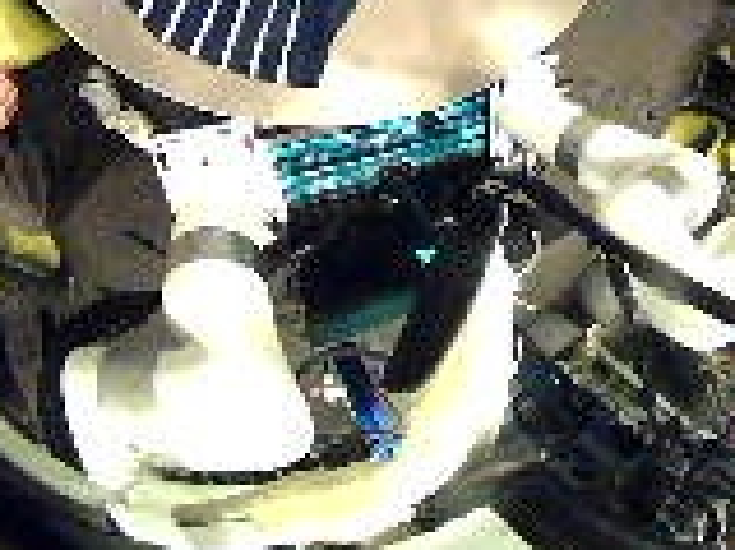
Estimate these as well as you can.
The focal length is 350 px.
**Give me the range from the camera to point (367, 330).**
Roughly 0.411 m

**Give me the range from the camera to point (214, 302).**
Roughly 0.294 m

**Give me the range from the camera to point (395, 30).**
Roughly 0.286 m

